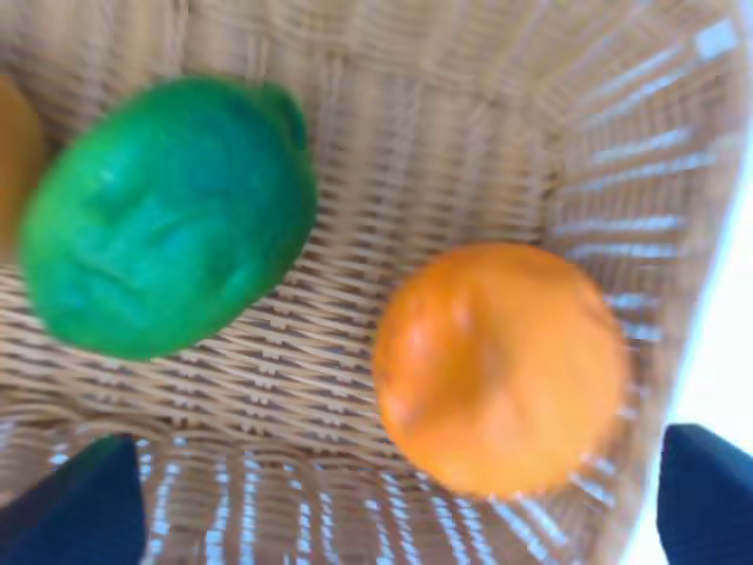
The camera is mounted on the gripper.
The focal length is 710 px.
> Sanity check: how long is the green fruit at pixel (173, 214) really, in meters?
around 0.099 m
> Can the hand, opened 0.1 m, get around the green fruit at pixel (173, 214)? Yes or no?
yes
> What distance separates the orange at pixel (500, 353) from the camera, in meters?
around 0.198 m
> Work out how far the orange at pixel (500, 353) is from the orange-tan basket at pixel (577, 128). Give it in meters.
around 0.096 m
